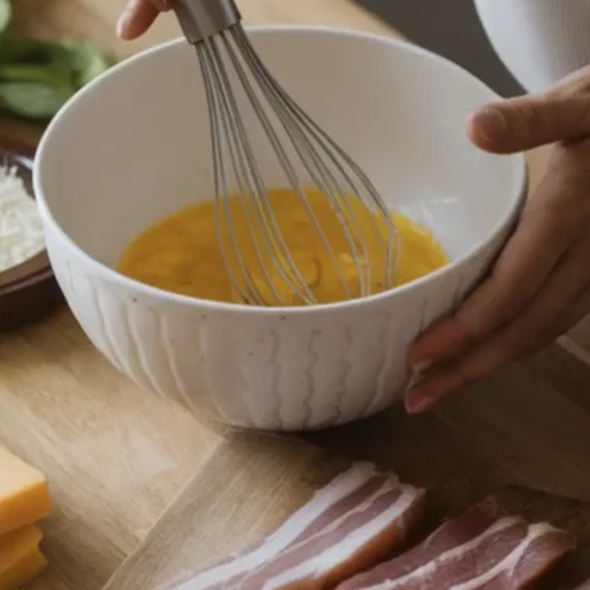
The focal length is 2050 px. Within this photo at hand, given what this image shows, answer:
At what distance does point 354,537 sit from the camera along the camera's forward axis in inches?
38.2

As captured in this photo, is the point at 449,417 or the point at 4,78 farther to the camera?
the point at 4,78

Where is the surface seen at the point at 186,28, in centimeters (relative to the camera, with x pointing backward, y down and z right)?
(-103, -13, -5)

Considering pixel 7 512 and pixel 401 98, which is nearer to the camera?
pixel 7 512

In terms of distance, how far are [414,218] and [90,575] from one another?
0.98 ft

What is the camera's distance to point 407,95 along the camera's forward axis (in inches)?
46.0

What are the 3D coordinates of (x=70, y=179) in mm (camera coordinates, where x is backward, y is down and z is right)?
(-1106, -62, -121)

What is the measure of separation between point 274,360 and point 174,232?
0.50ft

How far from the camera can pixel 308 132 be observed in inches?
45.4

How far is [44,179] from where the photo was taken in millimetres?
1074

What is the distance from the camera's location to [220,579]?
0.95 metres

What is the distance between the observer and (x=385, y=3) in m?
2.05

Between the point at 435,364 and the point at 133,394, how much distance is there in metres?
0.18

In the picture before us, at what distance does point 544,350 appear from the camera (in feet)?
3.73

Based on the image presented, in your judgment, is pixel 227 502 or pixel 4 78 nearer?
pixel 227 502

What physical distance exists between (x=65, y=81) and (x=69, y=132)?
0.21 meters

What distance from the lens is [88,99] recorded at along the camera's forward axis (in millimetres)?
1116

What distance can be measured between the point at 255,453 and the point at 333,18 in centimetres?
43

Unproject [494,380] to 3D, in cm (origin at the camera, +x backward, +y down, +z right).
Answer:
(-112, 5, 11)

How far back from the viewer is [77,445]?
1.08m

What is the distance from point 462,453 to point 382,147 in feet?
0.67
